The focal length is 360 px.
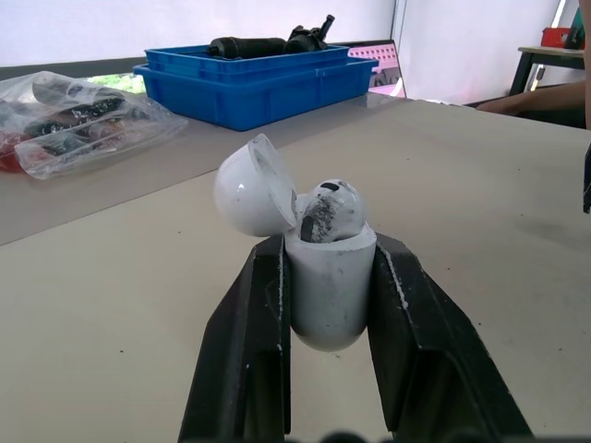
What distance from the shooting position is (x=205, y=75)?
459 mm

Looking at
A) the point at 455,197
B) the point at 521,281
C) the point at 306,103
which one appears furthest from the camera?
the point at 306,103

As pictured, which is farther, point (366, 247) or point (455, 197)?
point (455, 197)

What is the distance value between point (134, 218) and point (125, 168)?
0.106 m

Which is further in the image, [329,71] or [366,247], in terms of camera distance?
[329,71]

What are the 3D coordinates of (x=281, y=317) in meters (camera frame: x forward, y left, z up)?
(0.063, 0.003, -0.017)

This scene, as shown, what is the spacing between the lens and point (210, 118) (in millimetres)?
482

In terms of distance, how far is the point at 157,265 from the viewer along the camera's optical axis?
22.0 centimetres

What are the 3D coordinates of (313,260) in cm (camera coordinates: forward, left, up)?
(7.3, -0.3, -0.8)

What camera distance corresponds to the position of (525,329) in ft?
0.596

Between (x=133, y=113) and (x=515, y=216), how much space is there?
38.9 centimetres

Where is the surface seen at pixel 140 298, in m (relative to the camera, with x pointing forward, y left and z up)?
(0.193, 0.084, -0.041)

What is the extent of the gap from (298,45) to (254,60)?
0.484ft

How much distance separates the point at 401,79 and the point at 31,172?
114.4 cm

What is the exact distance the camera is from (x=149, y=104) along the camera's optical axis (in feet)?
1.363

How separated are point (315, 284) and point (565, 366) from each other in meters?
0.155

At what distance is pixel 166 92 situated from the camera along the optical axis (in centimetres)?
51.2

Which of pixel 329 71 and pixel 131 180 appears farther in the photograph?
pixel 329 71

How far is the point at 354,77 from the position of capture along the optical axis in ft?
2.070

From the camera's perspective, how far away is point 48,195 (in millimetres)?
298

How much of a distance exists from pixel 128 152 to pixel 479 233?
1.121 feet

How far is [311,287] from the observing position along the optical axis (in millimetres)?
76

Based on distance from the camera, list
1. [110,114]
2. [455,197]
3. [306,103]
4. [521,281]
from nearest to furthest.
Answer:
[521,281] → [455,197] → [110,114] → [306,103]
